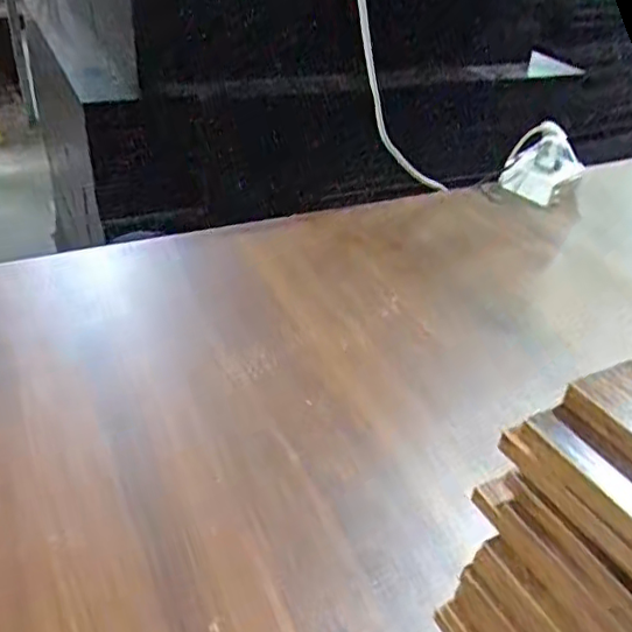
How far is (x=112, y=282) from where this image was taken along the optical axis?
800mm

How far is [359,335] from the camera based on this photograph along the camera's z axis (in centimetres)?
66.8

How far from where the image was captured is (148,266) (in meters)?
0.818

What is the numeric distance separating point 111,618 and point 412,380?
375 mm

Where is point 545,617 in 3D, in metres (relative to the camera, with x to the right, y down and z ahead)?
(0.115, 0.152, 0.330)

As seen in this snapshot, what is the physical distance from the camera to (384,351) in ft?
2.246

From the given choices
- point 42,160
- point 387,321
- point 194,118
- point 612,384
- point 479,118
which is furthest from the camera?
point 42,160

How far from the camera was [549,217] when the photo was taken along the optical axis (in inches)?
35.58

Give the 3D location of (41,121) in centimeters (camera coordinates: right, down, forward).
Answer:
(-109.5, -77.4, 260.8)

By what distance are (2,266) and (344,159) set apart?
1.942ft

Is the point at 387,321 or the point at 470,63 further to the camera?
the point at 470,63

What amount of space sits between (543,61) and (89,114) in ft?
3.223

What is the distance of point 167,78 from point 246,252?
1.697 ft

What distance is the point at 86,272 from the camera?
766mm

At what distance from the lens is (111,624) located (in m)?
0.438

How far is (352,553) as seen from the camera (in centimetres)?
49.6

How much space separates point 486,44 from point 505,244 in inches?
30.54

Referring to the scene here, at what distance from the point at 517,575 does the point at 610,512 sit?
0.088m

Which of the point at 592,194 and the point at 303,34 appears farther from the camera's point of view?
the point at 592,194

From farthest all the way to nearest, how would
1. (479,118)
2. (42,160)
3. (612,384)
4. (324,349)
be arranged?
(42,160), (479,118), (324,349), (612,384)

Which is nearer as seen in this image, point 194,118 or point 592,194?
point 592,194

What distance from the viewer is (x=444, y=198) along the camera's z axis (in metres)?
0.910

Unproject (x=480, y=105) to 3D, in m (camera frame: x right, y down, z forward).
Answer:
(0.386, -0.492, 1.529)
